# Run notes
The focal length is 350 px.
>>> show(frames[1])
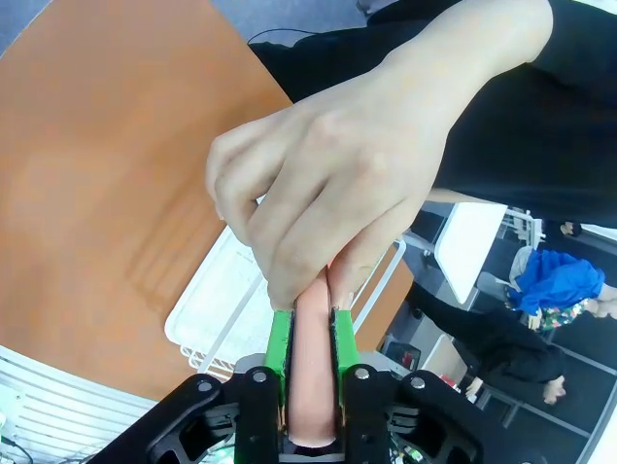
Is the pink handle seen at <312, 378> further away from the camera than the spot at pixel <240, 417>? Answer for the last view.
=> Yes
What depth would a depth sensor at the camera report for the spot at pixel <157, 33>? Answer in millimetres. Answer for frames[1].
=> Approximately 407 mm
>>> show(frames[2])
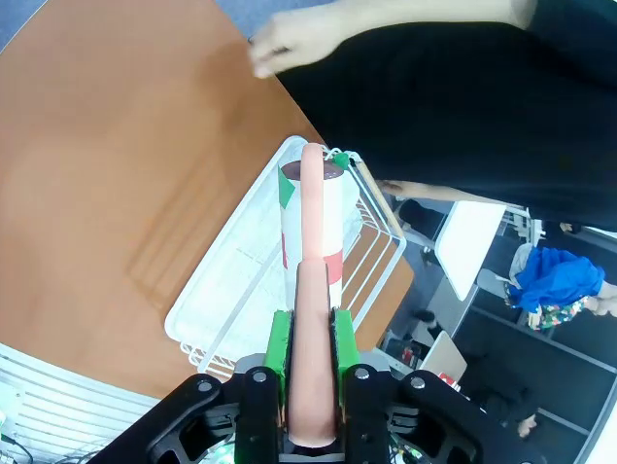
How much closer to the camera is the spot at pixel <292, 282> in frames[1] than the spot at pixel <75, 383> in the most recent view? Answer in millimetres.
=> 361 mm
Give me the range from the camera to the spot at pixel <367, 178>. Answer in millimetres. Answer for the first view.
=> Approximately 154 mm
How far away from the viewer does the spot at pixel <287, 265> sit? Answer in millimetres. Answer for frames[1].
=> Approximately 165 mm
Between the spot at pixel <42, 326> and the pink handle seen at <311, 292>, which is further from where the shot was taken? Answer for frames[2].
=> The spot at pixel <42, 326>
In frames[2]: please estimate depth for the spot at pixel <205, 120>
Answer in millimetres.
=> Approximately 505 mm
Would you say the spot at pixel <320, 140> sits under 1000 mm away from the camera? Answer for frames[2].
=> Yes
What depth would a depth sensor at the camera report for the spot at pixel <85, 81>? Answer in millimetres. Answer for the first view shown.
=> Approximately 363 mm
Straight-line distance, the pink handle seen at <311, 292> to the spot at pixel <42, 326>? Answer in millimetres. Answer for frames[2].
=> Approximately 466 mm
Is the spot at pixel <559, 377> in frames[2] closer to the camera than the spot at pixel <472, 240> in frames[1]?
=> No
